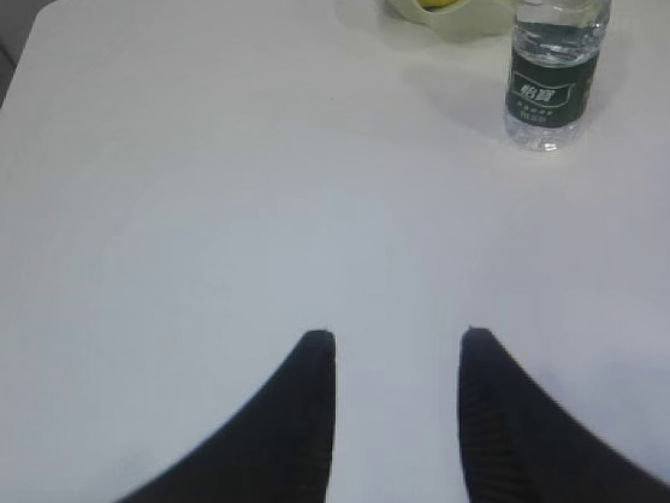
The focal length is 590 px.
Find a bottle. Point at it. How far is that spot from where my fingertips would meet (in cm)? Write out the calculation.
Where the fingertips would meet: at (399, 391), depth ≈ 12.0 cm
Bottle: at (562, 16), depth ≈ 36.8 cm
Ahead = object depth - fingertip depth = 36.8 - 12.0 = 24.8 cm
Right of the fingertips ≈ 10.6 cm
Down from the fingertips ≈ -15.9 cm
Straight-line distance = √(ahead² + right² + down²) = √(24.8² + 10.6² + (-15.9)²) = 31.3 cm
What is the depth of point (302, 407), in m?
0.087
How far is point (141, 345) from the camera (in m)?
0.377
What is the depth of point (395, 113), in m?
0.493
